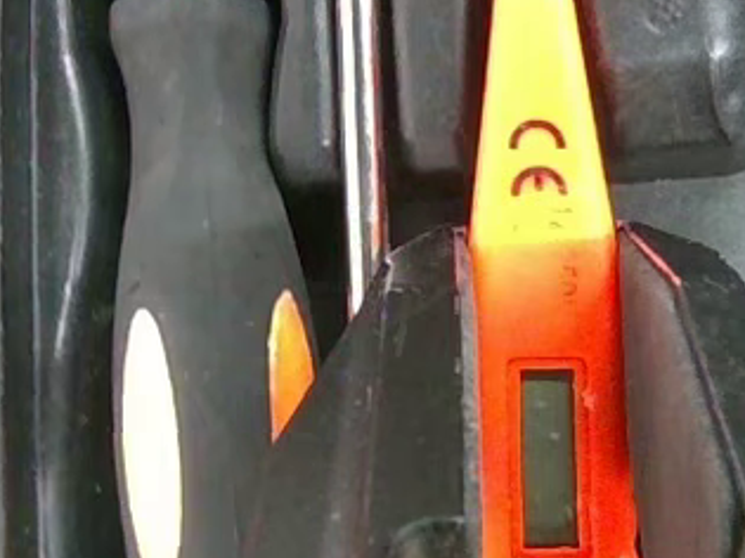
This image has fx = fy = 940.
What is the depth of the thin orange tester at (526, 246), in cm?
9.7
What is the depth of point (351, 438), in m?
0.068
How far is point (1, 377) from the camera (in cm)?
10.2
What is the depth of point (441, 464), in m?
0.065
